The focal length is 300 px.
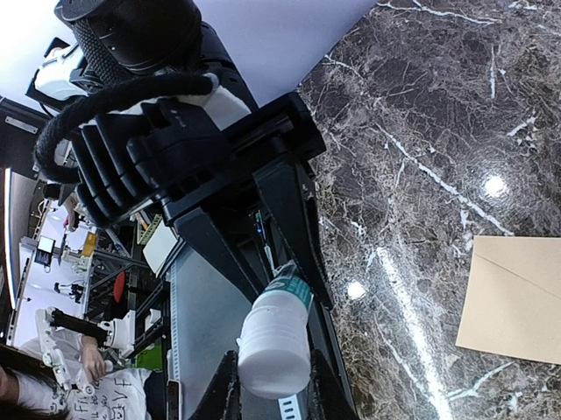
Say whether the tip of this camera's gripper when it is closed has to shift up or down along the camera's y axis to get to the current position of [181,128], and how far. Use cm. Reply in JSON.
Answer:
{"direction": "up", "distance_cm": 7.3}

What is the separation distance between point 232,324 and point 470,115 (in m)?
0.500

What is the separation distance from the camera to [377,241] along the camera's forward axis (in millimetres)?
348

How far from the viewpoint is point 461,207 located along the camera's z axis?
273 millimetres

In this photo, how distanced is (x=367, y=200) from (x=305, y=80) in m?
0.349

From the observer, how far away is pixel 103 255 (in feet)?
10.033

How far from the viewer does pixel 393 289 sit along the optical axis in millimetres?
309

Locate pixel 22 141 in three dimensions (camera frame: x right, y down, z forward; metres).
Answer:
(-0.708, -0.197, 0.633)

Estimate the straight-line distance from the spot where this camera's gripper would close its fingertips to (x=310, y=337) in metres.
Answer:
0.305

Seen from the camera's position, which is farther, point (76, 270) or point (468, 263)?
point (76, 270)

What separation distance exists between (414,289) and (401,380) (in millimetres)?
99

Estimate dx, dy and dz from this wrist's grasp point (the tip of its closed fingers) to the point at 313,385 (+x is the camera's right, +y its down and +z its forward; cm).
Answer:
(1.1, -0.4, -2.1)

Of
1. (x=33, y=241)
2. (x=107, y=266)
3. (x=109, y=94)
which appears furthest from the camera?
(x=107, y=266)

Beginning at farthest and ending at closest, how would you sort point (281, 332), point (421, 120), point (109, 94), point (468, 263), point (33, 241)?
point (33, 241) → point (421, 120) → point (468, 263) → point (281, 332) → point (109, 94)

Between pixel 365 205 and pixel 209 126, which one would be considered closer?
pixel 209 126

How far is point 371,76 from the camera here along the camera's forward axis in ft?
1.447

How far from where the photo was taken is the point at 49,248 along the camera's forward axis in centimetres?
269.4

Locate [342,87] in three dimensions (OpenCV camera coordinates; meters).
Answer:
(0.124, -0.219, 0.491)

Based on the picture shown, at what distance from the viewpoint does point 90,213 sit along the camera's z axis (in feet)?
0.218

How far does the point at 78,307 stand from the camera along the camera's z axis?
9.329 feet

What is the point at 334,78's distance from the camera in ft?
1.703

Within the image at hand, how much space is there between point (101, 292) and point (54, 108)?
11.066 feet

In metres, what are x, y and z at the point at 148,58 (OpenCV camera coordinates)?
(-0.064, -0.080, 0.134)

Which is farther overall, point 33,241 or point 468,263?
point 33,241

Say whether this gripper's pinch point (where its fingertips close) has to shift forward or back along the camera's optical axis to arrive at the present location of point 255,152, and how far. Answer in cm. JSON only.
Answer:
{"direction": "forward", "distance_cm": 4.2}

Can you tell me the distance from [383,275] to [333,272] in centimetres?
7.7

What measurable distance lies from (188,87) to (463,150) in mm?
317
